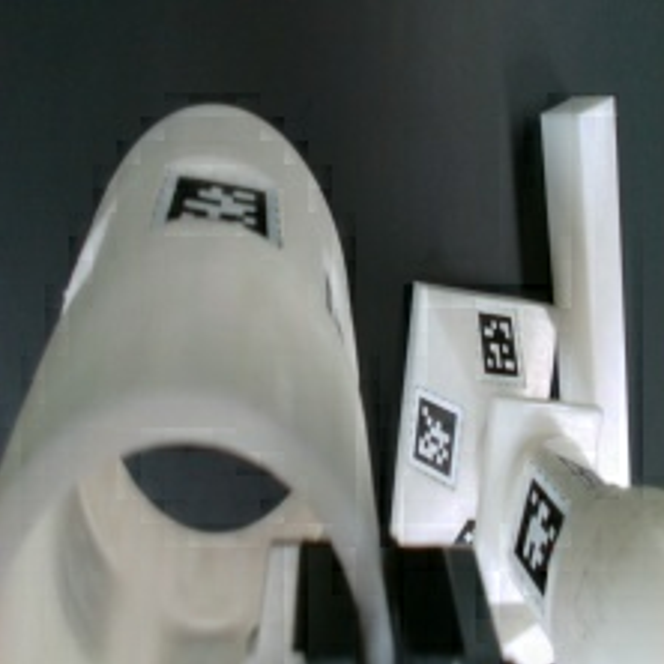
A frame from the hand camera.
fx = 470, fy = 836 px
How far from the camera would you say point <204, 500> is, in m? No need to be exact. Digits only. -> 0.25
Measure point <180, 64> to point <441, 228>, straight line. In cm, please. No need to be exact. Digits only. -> 14
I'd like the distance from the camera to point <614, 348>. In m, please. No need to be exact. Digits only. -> 0.26
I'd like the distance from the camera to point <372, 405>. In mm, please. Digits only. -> 262
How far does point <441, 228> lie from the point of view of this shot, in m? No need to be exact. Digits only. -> 0.26
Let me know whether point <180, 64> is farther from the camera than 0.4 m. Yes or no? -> No
